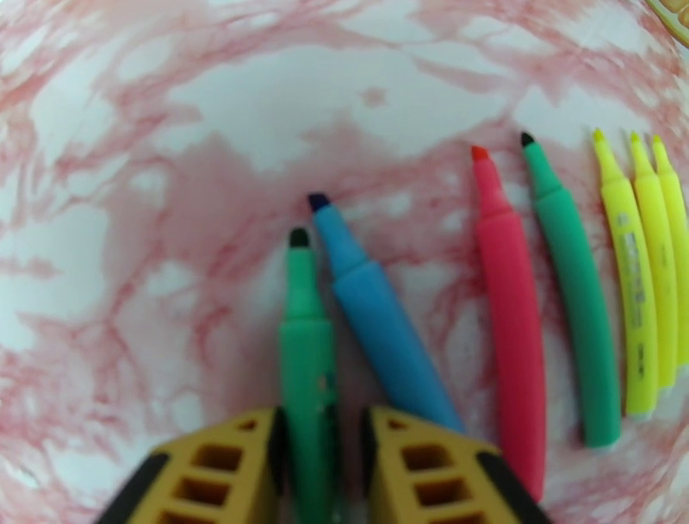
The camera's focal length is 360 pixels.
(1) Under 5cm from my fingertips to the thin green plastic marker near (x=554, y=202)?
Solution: No
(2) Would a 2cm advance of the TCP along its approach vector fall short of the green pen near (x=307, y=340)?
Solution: No
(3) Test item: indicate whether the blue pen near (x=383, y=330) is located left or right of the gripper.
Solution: Right
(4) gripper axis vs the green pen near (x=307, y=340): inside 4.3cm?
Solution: Yes
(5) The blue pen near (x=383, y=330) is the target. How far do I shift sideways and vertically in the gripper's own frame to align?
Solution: 1.3cm right and 2.5cm up
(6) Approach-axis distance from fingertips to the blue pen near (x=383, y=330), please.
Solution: About 1.3cm
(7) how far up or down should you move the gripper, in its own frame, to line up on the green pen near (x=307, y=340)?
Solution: 2.5cm up
